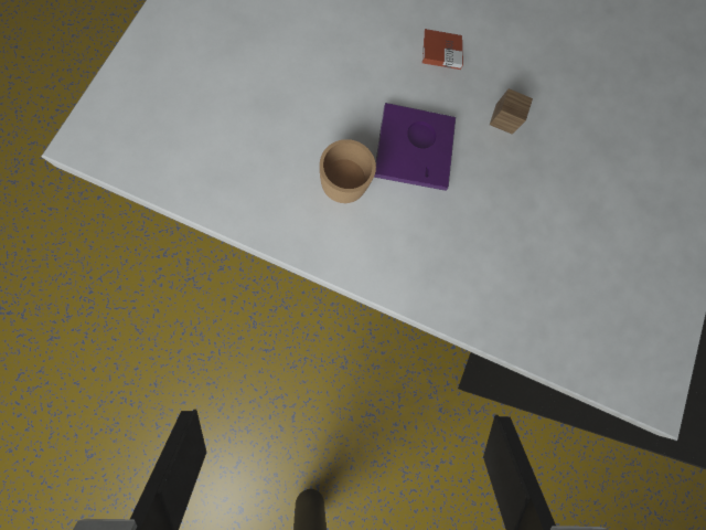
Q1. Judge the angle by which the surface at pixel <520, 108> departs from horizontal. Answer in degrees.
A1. 0

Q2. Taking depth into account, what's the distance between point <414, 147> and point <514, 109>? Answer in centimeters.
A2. 13

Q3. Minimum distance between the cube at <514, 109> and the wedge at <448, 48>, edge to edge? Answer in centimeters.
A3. 6

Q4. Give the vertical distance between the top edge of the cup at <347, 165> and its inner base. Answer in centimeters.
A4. 4

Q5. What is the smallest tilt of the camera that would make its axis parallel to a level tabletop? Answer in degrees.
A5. 77

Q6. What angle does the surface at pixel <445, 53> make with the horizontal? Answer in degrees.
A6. 10

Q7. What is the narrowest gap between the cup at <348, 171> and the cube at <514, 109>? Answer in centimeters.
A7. 17

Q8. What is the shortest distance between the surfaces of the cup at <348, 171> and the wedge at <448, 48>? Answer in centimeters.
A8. 16

